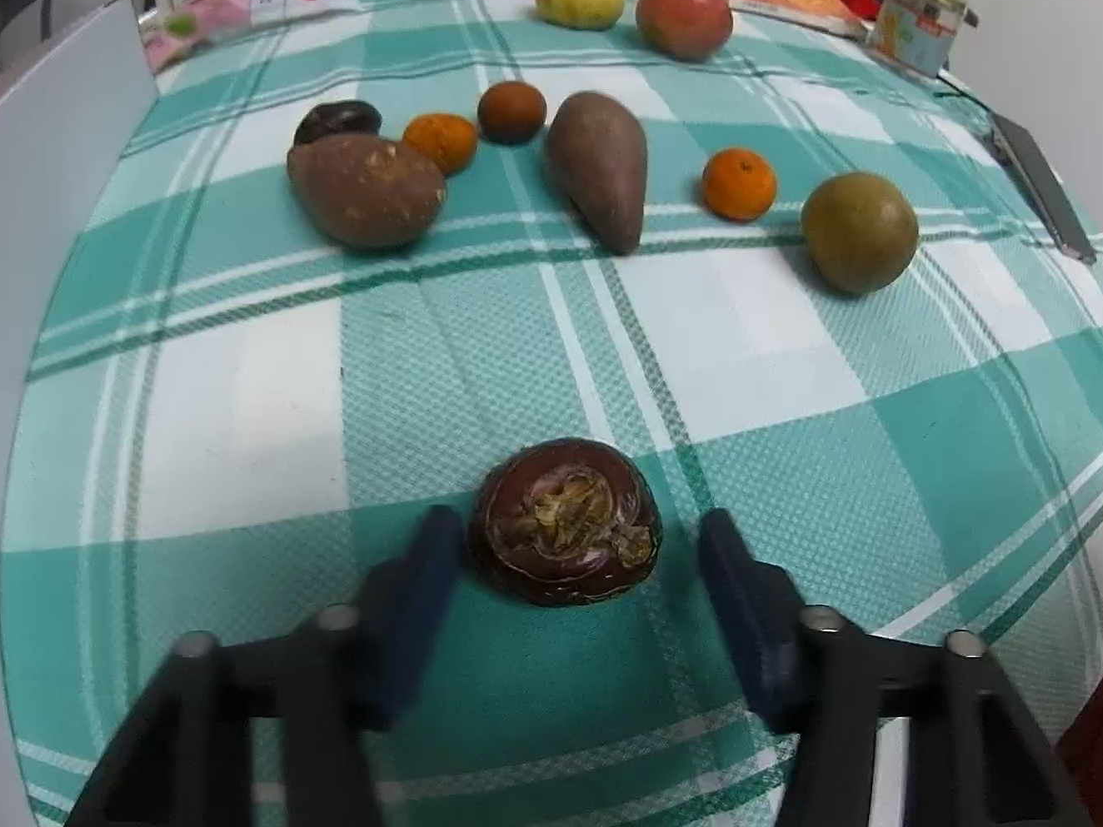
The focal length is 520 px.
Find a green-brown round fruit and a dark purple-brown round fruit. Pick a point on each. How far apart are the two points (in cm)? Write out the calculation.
Green-brown round fruit: at (860, 231), depth: about 16.2 cm
Dark purple-brown round fruit: at (566, 525), depth: about 10.6 cm
Gap across the image: about 13.7 cm
Depth gap = 16.2 - 10.6 = 5.6 cm
Total distance = sqrt(gap across the image^2 + depth gap^2) = sqrt(13.7^2 + 5.6^2) = 14.8 cm
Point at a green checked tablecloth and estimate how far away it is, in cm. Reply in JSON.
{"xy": [833, 418], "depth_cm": 15.5}
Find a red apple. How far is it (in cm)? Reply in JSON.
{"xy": [681, 17], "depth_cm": 26.7}
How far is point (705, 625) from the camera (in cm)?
11.7
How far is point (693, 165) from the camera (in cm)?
22.4
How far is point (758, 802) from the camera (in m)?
0.09
